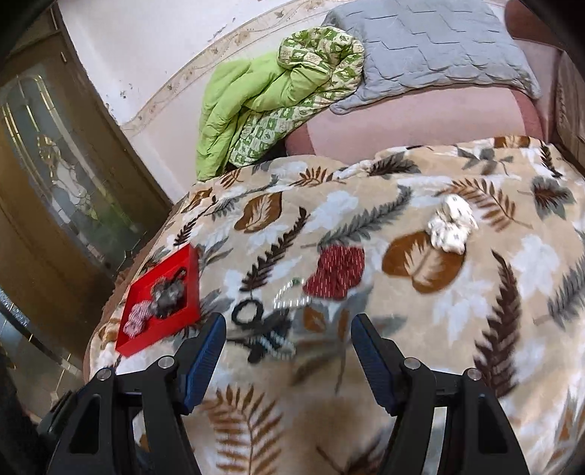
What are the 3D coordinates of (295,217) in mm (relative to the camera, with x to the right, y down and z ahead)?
(6, -43, 496)

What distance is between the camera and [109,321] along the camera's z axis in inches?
18.21

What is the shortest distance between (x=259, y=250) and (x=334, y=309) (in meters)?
0.217

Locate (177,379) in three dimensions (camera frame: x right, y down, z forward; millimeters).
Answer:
(-41, 50, 63)

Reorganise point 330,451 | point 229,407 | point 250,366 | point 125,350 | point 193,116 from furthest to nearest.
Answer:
1. point 193,116
2. point 125,350
3. point 250,366
4. point 229,407
5. point 330,451

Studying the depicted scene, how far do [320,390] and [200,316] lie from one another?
267mm

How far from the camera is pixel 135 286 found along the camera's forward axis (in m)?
0.533

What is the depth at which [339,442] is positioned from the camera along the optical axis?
14.9 centimetres

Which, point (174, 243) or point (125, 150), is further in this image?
point (125, 150)

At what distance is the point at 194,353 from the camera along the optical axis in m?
0.078

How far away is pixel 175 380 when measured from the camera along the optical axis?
2.48 inches

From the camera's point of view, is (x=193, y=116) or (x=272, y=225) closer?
(x=272, y=225)

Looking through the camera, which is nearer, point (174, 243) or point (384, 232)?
point (384, 232)

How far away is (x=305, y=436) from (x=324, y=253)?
0.812ft

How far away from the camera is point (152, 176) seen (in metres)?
1.096

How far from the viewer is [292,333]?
0.290 meters

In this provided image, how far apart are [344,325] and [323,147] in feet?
1.530

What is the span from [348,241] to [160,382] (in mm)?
357

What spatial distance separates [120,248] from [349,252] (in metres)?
1.103

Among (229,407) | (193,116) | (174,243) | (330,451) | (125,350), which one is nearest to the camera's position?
(330,451)

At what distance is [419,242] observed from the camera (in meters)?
0.315

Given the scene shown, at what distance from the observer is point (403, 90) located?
0.433 metres

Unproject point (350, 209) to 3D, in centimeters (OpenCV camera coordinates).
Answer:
(11.0, -5.4, 43.2)
